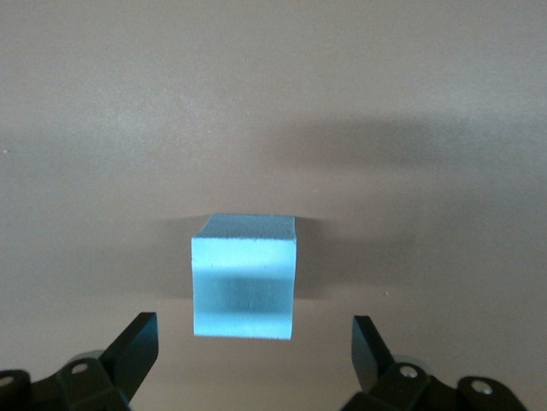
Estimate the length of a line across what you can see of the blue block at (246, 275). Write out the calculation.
Actual span ~ 5.6 cm
Opposite edges: (192, 274), (294, 277)
Span in pixels = sqrt((294 - 192)**2 + (277 - 274)**2) = 102 px
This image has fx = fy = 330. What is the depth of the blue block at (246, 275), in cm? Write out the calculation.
Distance from the camera = focal length * actual span / span in pixels = 330 * 5.6 / 102 = 18.1 cm
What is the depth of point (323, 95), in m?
0.216
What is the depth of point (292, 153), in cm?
22.5
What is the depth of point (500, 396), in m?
0.092
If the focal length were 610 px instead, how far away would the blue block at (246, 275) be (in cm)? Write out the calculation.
Distance from the camera = focal length * actual span / span in pixels = 610 * 5.6 / 102 = 33.5 cm
